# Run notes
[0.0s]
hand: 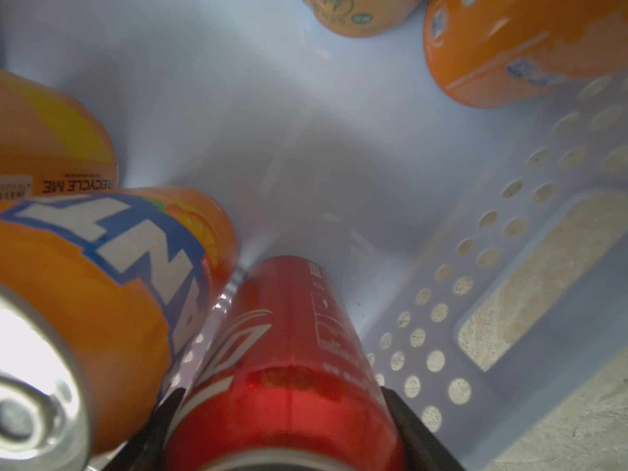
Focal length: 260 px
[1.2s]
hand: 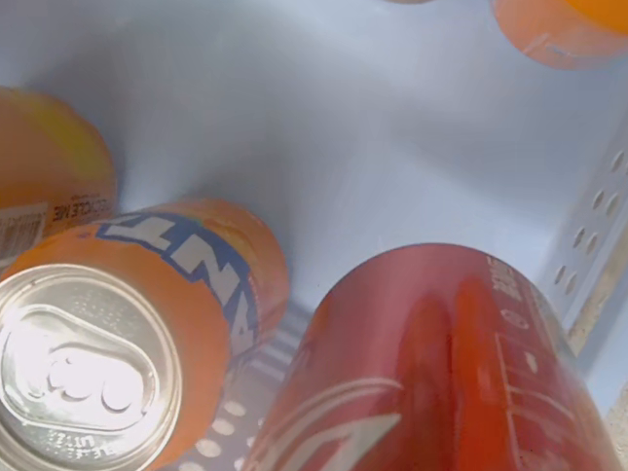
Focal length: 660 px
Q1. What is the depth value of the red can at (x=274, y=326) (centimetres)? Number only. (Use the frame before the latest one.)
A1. 7.5

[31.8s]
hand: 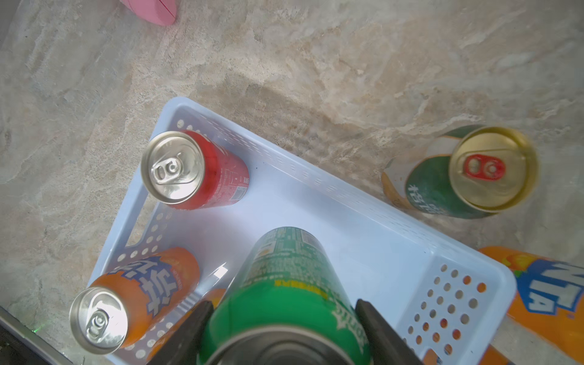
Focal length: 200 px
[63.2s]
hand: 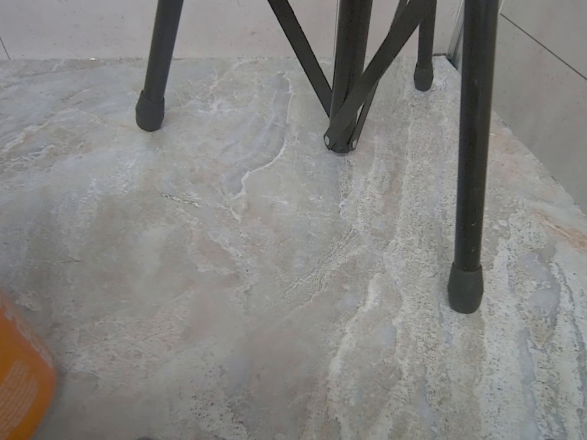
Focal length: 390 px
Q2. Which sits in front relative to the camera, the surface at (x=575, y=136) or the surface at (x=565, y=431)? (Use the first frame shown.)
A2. surface at (x=575, y=136)

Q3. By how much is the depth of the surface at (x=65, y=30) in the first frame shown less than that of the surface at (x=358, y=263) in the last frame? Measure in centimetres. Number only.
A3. 10.4

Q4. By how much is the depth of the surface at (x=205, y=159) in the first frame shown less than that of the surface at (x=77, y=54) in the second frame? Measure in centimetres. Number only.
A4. 14.0

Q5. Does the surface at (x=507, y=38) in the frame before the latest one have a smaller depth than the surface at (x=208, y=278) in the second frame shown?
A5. No.

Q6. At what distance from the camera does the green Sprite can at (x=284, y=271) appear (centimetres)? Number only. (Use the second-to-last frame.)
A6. 7.8

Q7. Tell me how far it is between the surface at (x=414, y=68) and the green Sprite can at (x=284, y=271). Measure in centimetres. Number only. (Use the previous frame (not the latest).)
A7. 29.1

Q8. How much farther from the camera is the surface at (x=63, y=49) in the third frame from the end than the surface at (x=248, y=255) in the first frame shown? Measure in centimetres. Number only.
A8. 12.7

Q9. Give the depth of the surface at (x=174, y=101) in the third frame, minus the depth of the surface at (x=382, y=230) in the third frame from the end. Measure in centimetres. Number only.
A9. -6.9

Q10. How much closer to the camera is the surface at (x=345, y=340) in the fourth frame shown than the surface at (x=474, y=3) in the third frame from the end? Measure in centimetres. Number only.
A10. 5.6

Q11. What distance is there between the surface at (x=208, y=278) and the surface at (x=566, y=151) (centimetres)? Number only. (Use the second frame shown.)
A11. 15.0

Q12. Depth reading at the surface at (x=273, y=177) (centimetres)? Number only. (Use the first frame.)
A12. 14.6

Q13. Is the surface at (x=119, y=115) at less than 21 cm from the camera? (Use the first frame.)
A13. Yes.

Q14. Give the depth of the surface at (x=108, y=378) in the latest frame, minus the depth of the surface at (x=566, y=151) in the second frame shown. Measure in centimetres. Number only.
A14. -6.5

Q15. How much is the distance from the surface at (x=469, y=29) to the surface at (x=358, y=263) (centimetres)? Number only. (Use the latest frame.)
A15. 12.6

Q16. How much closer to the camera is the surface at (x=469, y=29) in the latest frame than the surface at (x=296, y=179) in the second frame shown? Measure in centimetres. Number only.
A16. 12.6

